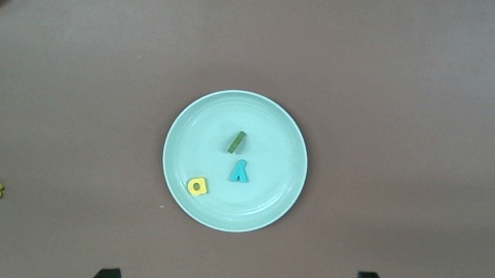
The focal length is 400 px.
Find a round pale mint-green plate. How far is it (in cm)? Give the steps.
Pixel: (200, 135)
Edges: (163, 161), (306, 161)
Size in pixels = 306 − 163 = 143 px
Physical size ≈ 19.7 cm
Distance = focal length × physical size / size in pixels = 400 × 19.7 / 143 = 55.1 cm
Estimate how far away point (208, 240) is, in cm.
59.1
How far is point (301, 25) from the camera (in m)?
0.543
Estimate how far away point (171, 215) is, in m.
0.588
